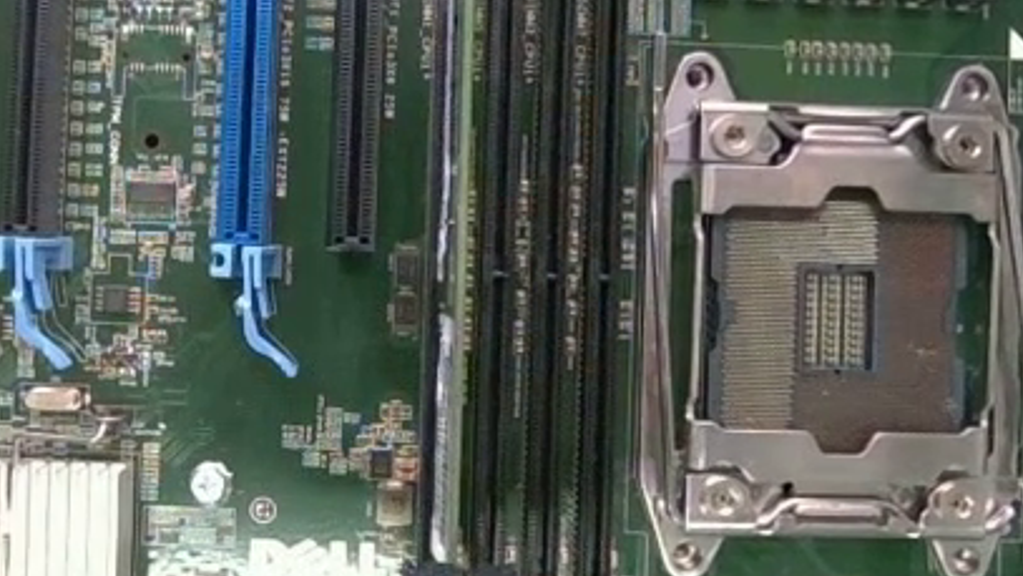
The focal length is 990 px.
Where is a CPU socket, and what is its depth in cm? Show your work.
Pixel: (838, 277)
Endpoints: (845, 534), (852, 109)
Apparent span = sqrt((852 - 845)**2 + (534 - 109)**2) = 425 px
True span ~ 8.4 cm
Depth = focal length * true span / apparent span = 990 * 8.4 / 425 = 19.6 cm
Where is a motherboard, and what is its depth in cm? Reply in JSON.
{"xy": [297, 109], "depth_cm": 19.6}
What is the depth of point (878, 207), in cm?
19.5
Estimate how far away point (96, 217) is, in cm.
19.5
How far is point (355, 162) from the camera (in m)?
0.19
